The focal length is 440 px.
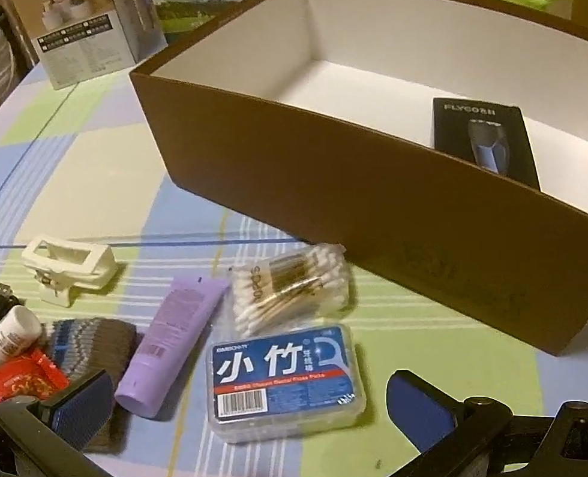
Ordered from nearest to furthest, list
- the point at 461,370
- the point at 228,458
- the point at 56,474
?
the point at 56,474 < the point at 228,458 < the point at 461,370

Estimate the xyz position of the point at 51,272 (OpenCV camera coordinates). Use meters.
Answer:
(-0.188, 0.025, 0.312)

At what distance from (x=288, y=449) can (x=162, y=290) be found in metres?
0.15

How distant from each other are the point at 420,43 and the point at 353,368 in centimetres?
33.4

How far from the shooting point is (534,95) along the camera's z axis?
0.38 m

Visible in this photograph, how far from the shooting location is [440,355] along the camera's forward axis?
0.864 ft

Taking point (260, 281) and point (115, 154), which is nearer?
point (260, 281)

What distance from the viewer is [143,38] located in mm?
609

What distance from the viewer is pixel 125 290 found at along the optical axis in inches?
12.81

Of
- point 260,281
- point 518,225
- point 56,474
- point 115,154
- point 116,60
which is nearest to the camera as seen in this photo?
point 56,474

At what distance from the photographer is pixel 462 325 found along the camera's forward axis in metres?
0.28

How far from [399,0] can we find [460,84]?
0.343ft

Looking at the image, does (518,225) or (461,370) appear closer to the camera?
(518,225)

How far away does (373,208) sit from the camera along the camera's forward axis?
26.0 cm

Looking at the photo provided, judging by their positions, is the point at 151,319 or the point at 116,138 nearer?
the point at 151,319

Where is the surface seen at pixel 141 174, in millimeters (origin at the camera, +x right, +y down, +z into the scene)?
(-145, -63, 411)

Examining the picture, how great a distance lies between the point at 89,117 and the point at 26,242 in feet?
0.65

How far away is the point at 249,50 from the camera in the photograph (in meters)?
0.40

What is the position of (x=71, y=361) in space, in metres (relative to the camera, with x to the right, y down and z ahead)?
(-0.145, 0.079, 0.260)

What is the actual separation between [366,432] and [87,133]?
439 millimetres

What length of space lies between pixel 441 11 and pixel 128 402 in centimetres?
41.5

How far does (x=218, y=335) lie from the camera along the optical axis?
0.29 m

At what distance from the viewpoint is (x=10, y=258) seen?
0.36 m
